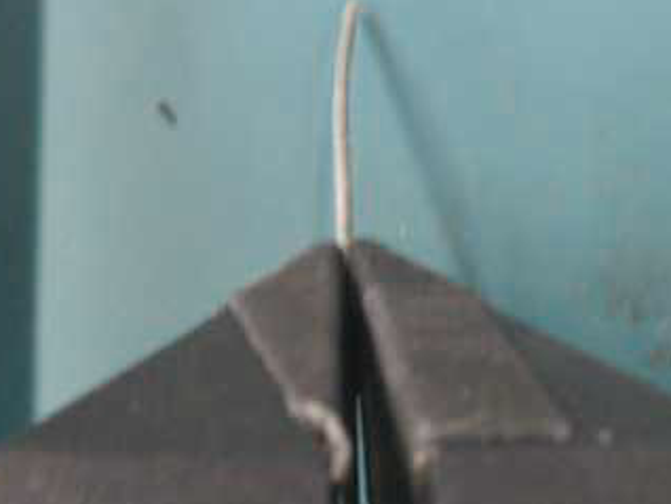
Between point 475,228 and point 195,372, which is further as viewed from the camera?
point 475,228

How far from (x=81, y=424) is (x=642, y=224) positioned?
0.392ft

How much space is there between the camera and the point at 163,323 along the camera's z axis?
0.638 ft

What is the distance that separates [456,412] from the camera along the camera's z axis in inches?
3.69

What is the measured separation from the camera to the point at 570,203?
194 millimetres

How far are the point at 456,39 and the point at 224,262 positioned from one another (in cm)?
4.7

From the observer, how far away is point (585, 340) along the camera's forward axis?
0.189 metres

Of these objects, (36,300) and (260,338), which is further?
(36,300)

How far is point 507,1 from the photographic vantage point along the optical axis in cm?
20.2

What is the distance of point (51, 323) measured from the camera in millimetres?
196

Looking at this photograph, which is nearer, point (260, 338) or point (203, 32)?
point (260, 338)

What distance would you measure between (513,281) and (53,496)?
0.120 meters

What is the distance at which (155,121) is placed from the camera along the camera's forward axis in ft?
0.663

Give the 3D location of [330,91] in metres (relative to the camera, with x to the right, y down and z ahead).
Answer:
(-0.001, -0.024, 0.201)

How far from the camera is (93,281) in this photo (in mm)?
197

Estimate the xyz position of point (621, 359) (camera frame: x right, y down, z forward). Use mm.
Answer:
(39, 15, 188)

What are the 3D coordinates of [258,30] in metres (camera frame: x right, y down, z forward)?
(-0.011, -0.033, 0.204)

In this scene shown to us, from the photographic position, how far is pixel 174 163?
7.88 inches

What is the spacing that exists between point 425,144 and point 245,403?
109 mm

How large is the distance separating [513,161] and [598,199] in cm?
1.3
